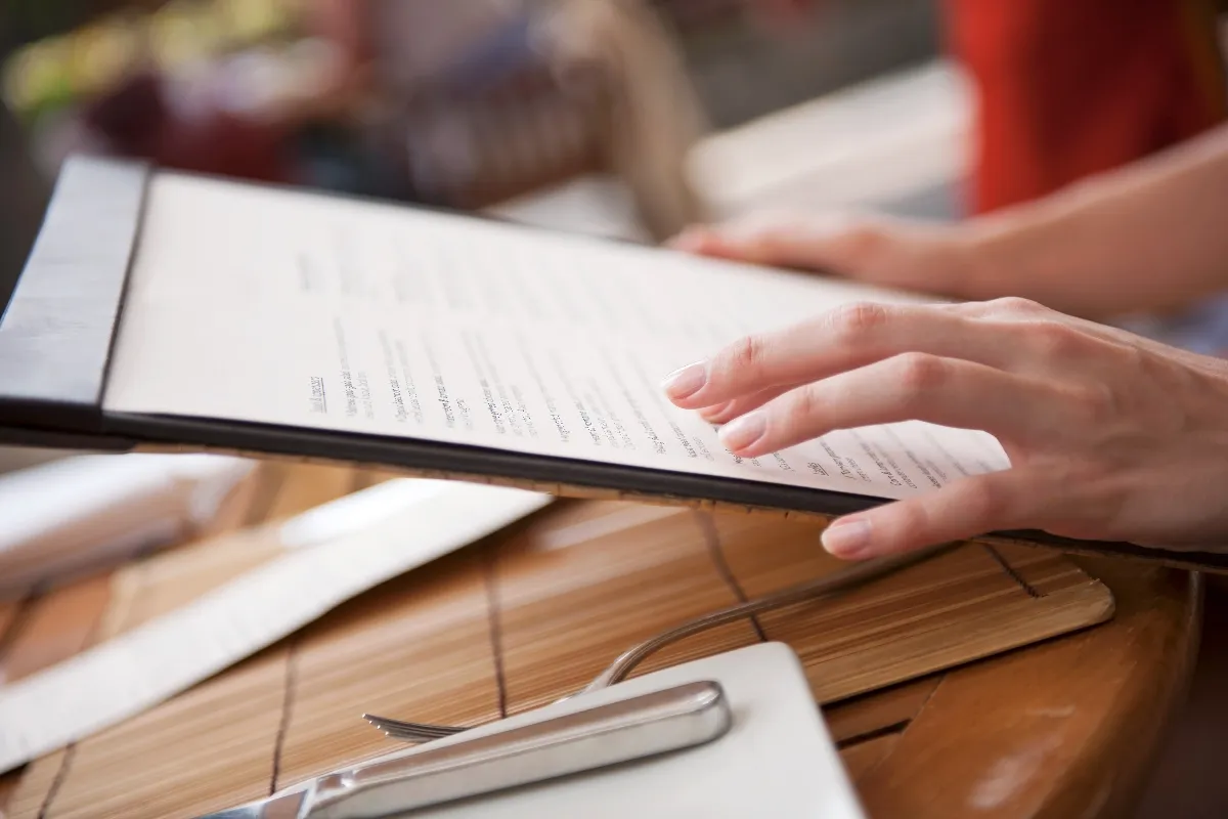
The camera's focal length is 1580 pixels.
Need depth of the fork near x=696, y=627 from the camera. (Unit: millimetres) Roughly is fine.
I'd estimate 408 mm.
Need depth of the white menu paper near x=473, y=334 from the camera. (Unit: millimetres) Roughly is fine.
I'd estimate 444 mm.
Need depth of the point at x=836, y=660 from the camera. (Unit: millimetres) Roughly is fine.
I'd estimate 389 mm.
Need depth of the point at x=1027, y=384 from the camera. (Unit: millimetres) Roughly is fine.
I'd estimate 384 mm.
